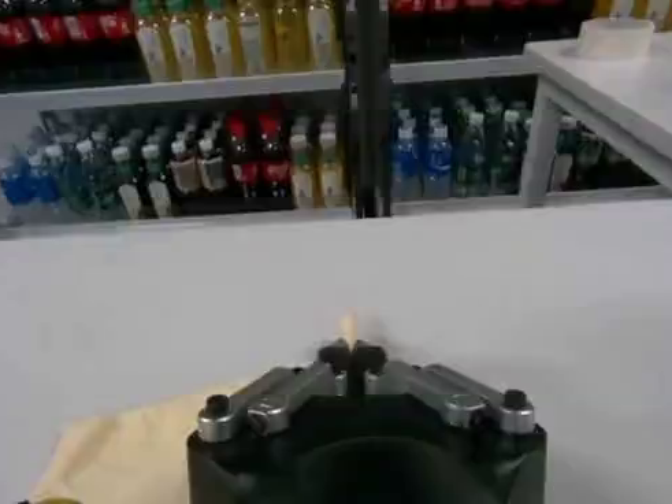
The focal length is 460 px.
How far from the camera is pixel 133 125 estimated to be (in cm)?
123.8

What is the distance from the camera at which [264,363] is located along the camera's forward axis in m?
0.220

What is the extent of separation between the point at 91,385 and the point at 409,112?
107.8 centimetres

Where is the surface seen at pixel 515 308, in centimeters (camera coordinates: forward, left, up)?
(24.0, -9.6, -3.0)

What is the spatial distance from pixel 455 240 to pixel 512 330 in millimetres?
85

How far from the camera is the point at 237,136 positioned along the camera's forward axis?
107.2 centimetres

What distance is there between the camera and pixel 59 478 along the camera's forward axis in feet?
0.574

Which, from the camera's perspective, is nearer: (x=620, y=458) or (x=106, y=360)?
(x=620, y=458)

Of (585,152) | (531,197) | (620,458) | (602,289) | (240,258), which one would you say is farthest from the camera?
(585,152)

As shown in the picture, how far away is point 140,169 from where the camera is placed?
1134mm

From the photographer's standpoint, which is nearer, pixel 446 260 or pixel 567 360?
pixel 567 360

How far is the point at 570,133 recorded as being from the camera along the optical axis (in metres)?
1.051

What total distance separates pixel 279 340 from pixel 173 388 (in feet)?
0.182

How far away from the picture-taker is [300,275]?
0.277 m

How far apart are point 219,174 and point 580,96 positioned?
0.798 metres

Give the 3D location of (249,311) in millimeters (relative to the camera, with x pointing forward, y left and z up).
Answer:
(253, 48, -33)

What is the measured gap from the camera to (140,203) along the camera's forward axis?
115.0 centimetres

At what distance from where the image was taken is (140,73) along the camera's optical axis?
1014 mm

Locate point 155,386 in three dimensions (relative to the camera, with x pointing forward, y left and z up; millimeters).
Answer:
(213, 85, -64)

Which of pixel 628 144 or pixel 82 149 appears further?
pixel 82 149

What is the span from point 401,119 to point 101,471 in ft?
3.452

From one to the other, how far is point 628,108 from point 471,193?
63.3cm

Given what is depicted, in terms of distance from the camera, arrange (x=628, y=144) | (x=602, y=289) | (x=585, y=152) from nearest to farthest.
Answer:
(x=602, y=289) → (x=628, y=144) → (x=585, y=152)
